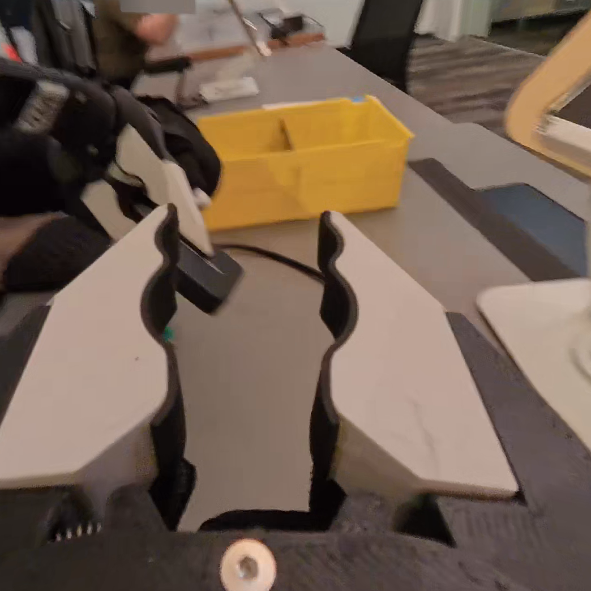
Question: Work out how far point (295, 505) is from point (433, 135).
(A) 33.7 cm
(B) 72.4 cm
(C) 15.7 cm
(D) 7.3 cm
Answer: (B)

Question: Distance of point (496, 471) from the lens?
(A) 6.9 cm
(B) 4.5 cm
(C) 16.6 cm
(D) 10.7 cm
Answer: (A)

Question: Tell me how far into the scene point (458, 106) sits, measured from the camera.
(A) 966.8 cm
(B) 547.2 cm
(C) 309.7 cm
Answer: (C)

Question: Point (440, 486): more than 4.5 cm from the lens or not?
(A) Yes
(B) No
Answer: (A)

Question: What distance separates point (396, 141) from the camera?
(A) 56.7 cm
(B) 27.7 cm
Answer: (A)

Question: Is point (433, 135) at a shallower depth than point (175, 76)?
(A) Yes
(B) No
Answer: (A)

